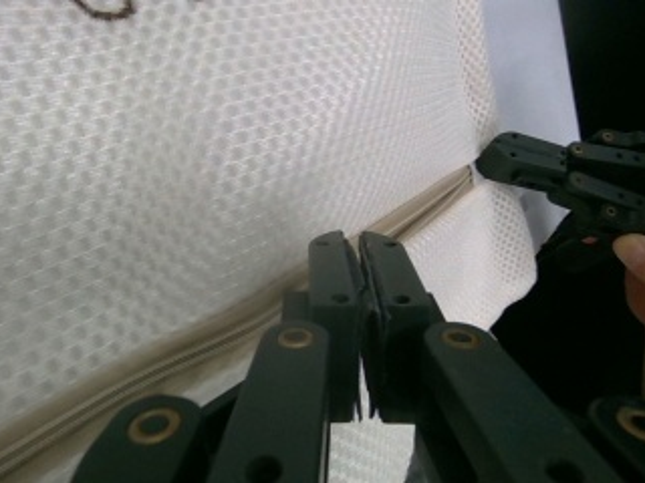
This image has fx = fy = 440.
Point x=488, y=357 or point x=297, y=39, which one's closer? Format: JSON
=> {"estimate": "point x=488, y=357"}
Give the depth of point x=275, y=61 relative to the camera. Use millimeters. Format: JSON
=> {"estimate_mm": 130}
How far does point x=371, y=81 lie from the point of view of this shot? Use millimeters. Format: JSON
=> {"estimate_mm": 163}
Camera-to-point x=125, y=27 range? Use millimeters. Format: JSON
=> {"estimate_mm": 102}
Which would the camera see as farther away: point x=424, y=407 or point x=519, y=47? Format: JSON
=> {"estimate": "point x=519, y=47"}
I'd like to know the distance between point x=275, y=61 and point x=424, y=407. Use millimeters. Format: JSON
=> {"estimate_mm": 104}
